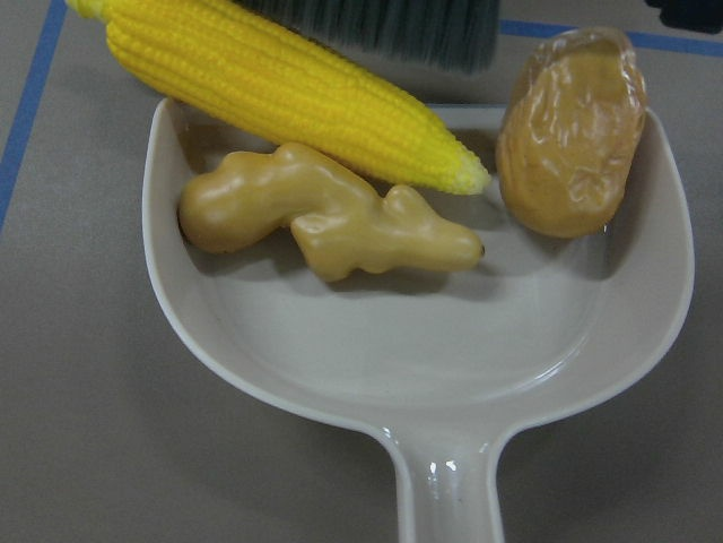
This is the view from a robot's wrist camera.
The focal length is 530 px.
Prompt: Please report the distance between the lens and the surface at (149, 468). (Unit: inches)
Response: About 8.7 inches.

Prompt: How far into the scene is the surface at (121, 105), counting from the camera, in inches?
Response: About 10.6 inches.

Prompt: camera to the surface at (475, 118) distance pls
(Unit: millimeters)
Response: About 273 millimeters.

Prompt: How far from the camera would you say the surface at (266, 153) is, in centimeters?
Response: About 26.1 centimeters.

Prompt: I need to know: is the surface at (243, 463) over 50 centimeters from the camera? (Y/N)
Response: N.

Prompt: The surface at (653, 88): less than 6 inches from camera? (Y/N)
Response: N.

